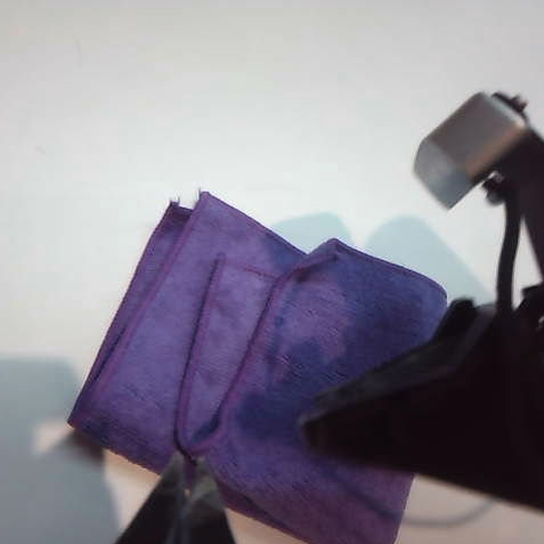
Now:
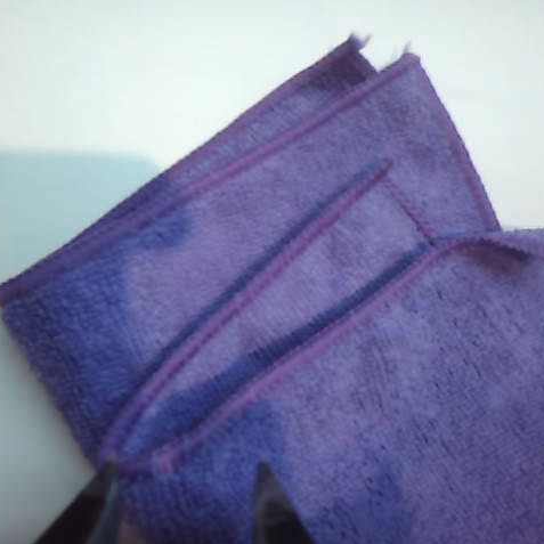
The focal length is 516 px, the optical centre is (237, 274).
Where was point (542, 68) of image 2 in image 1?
[328, 173]
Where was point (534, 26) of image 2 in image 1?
[322, 152]
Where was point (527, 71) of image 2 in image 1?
[320, 174]
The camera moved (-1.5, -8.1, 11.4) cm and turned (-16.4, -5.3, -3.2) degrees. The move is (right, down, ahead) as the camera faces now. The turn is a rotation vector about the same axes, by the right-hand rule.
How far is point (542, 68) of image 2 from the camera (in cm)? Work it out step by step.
Match in image 1: (328, 173)
Lens distortion: small
With the camera's turn undone = (328, 173) rotated by (16.4, 5.3, 3.2) degrees = (402, 9)
Parallax in x = 402 - 542 = -140 px
Pixels from centre = 402 - 237 = 165 px
Depth = (focal length * move right - pixels from centre * move ahead) / parallax = (516 * (-1.5) - 165 * 11.4) / (-140) = (-774 - 1881) / (-140) = -2655 / (-140) = 19.0 cm
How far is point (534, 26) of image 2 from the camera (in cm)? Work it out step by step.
Match in image 1: (322, 152)
Lens distortion: small
With the camera's turn undone = (322, 152) rotated by (16.4, 5.3, 3.2) degrees = (398, -18)
Parallax in x = 398 - 534 = -136 px
Pixels from centre = 398 - 237 = 161 px
Depth = (focal length * move right - pixels from centre * move ahead) / parallax = (516 * (-1.5) - 161 * 11.4) / (-136) = (-774 - 1835.4) / (-136) = -2609.4 / (-136) = 19.2 cm
